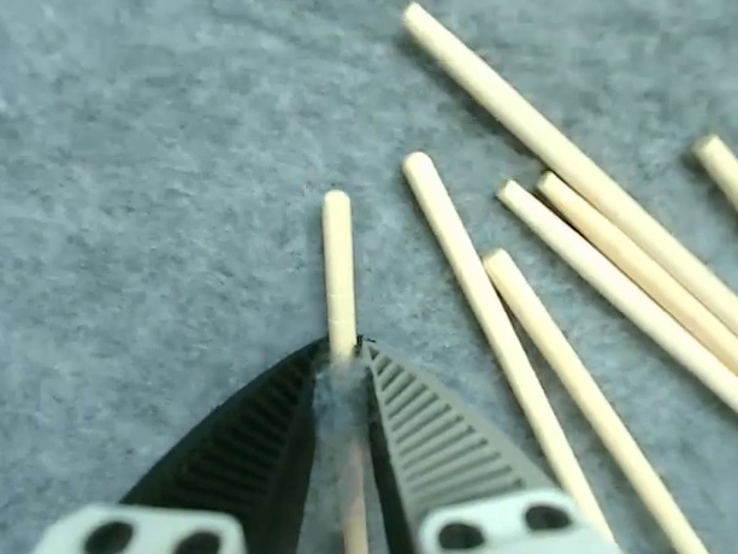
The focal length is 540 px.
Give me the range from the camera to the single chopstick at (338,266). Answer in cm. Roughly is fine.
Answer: 12 centimeters
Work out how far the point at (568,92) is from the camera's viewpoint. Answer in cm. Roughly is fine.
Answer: 10 centimeters
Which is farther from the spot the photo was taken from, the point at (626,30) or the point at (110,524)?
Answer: the point at (626,30)
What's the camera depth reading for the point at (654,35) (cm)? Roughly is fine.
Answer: 10 centimeters
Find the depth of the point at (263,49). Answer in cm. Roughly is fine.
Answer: 11 centimeters
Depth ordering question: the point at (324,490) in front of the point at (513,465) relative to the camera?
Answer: nope
